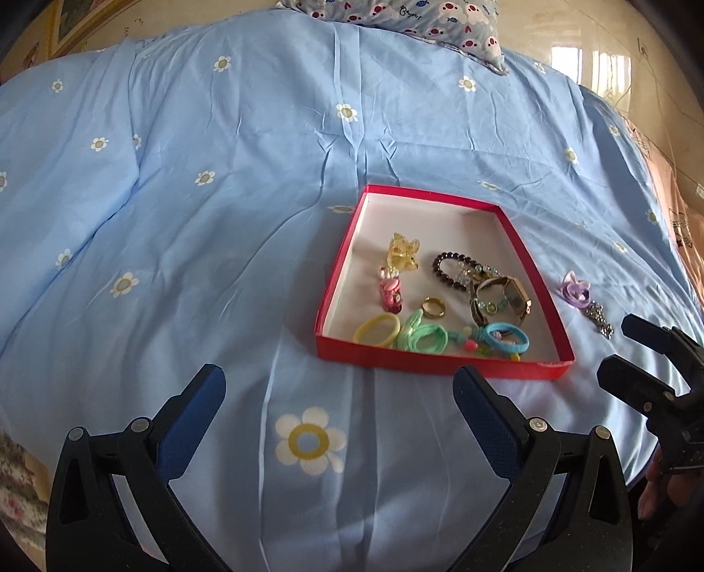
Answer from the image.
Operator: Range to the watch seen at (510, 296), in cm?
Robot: 22.8 centimeters
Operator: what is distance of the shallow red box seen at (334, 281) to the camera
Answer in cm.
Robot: 23.0 centimeters
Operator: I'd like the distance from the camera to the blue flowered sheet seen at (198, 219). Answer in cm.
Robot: 38.3 centimeters
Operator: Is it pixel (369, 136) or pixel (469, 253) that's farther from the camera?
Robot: pixel (369, 136)
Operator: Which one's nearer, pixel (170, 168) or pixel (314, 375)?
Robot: pixel (314, 375)
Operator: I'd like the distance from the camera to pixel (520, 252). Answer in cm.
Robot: 27.4 centimeters
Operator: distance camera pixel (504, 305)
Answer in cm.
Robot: 23.2 centimeters
